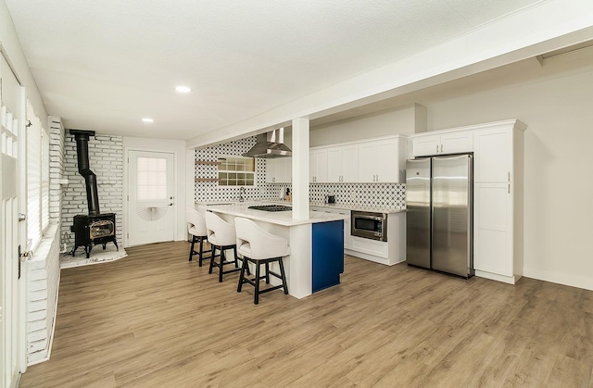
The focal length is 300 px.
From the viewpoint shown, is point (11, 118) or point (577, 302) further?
point (577, 302)

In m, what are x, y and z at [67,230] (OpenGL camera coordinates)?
(-4.39, -0.69, -5.73)

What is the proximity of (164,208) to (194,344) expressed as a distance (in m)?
4.94

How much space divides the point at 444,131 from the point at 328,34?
3037 millimetres

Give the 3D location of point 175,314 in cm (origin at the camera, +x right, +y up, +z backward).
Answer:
(-123, -123, -306)

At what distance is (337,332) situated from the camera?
265 centimetres

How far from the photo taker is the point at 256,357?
2.29 meters

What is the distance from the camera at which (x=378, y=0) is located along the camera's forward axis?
67.3 inches

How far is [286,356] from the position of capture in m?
2.30

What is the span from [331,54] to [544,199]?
3.68 meters

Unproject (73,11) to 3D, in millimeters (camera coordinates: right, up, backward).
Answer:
(-1339, 1096, -1799)

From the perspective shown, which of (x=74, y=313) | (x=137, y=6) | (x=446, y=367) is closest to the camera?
(x=137, y=6)

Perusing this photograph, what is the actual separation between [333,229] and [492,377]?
2.12m

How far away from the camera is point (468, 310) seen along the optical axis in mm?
3123

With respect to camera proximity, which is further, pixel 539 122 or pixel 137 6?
pixel 539 122

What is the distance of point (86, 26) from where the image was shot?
1.97m

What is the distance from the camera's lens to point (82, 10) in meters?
1.79

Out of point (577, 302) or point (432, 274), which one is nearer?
point (577, 302)

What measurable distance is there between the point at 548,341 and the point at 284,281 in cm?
248

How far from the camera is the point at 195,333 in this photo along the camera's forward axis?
8.73 feet

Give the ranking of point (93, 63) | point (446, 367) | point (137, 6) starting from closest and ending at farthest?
point (137, 6) < point (446, 367) < point (93, 63)

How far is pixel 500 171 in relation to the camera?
3.92 metres

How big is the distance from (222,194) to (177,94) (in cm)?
415
